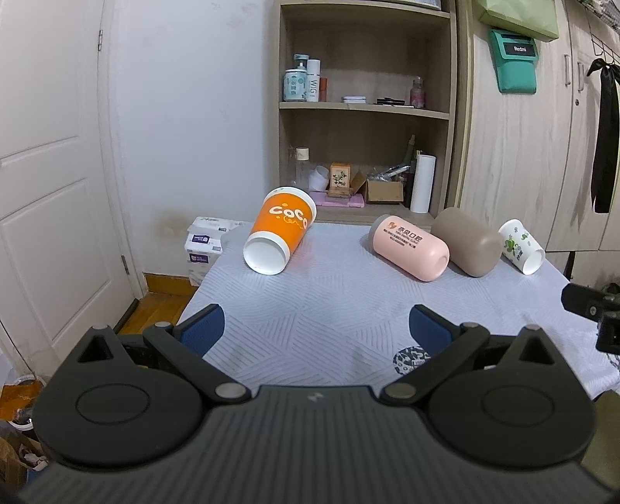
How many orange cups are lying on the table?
One orange cup.
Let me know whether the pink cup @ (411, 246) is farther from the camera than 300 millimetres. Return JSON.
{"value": true}
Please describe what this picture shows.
The picture shows a black gripper with blue pads in front of a cloth-covered table on which several cups lie on their sides, with a wooden shelf unit, pale cabinets and a white door in the background.
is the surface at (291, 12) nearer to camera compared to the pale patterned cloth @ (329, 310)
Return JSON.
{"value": false}
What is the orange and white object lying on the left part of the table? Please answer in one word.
Cup
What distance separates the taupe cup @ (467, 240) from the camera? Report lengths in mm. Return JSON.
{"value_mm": 371}
